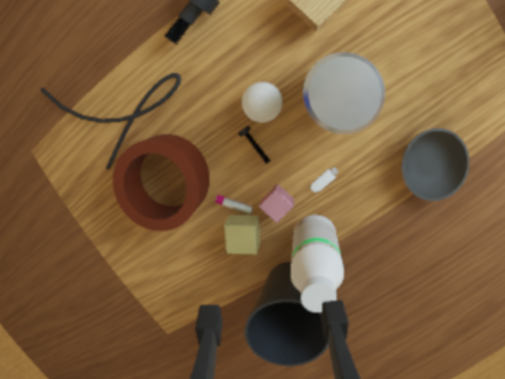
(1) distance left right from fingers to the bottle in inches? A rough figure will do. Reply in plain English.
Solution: Estimate: 2 inches right.
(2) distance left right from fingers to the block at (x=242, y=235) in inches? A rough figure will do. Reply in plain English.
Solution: Estimate: 1 inch left.
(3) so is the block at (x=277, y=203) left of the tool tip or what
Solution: Nope
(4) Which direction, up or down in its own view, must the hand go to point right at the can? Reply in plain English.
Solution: Move up in the image.
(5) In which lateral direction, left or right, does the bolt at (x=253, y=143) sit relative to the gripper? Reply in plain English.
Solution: My answer: left.
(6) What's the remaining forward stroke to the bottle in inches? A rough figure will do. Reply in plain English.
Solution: The bottle is 6 inches ahead.
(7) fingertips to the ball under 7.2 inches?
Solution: Nope
